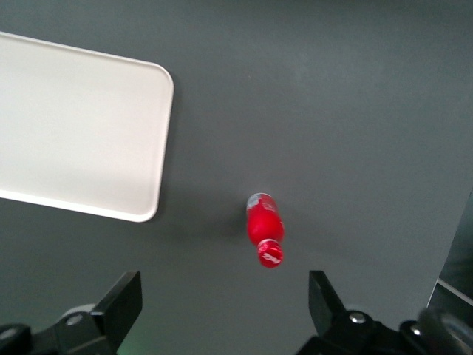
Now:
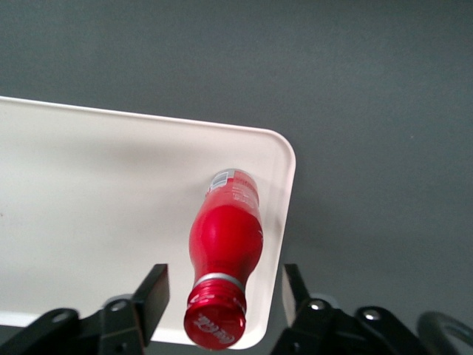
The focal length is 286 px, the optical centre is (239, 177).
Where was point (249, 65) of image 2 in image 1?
[144, 27]
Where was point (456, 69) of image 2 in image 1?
[270, 38]
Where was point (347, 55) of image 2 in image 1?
[204, 25]
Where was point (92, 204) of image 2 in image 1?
[43, 110]
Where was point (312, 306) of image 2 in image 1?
on the gripper
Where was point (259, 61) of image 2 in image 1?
[150, 25]
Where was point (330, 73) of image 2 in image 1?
[194, 36]
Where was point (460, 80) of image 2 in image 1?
[273, 45]
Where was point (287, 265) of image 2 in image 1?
on the gripper
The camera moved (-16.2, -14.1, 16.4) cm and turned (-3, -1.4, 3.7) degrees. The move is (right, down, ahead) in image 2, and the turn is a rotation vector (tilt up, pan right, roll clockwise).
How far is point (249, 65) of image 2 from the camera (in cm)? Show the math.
Match in image 1: (144, 27)
Lens distortion: small
Without the rotation = (144, 27) rotated by (3, 1.4, -3.7) degrees = (139, 15)
Parallax in x = 139 - 249 = -110 px
Pixels from centre = 139 - 239 = -100 px
Depth = (focal length * move right - pixels from centre * move ahead) / parallax = (286 * (-16.2) - (-100) * 16.4) / (-110) = (-4633.2 - (-1640)) / (-110) = -2993.2 / (-110) = 27.2 cm
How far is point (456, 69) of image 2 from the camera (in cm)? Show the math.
Match in image 1: (270, 38)
Lens distortion: small
Without the rotation = (270, 38) rotated by (3, 1.4, -3.7) degrees = (268, 17)
Parallax in x = 268 - 456 = -188 px
Pixels from centre = 268 - 239 = 29 px
Depth = (focal length * move right - pixels from centre * move ahead) / parallax = (286 * (-16.2) - 29 * 16.4) / (-188) = (-4633.2 - 475.6) / (-188) = -5108.8 / (-188) = 27.2 cm
